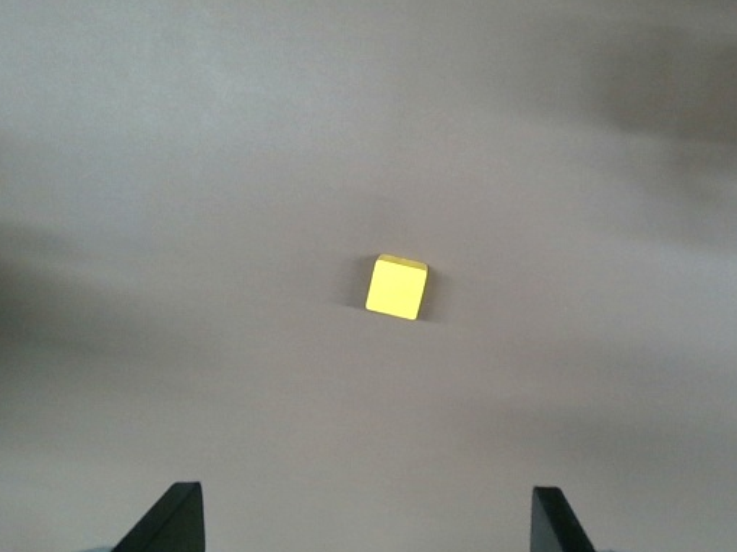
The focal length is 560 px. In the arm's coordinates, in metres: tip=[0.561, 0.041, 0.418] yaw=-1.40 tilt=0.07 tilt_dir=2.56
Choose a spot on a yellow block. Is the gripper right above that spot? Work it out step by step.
Yellow block: at (398, 281)
Where the gripper would land: (411, 296)
Offset right in the picture ≈ -0.013 m
Offset up in the picture ≈ 0.014 m
Picture right, in the arm's axes = (cos(yaw), sin(yaw)) = (cos(-1.40), sin(-1.40)) = (0.170, -0.985)
Picture up, in the arm's axes = (-sin(yaw), cos(yaw)) = (0.985, 0.170)
Move = offset right × picture right + offset up × picture up = -0.013 × (0.170, -0.985) + 0.014 × (0.985, 0.170) = (0.012, 0.015) m
New position = tip + move = (0.561, 0.041) + (0.012, 0.015) = (0.573, 0.056) m
Distance to move = √(0.012² + 0.015²) = 0.019 m
Lined up (within 0.02 m)? 0.019 < 0.02, so yes
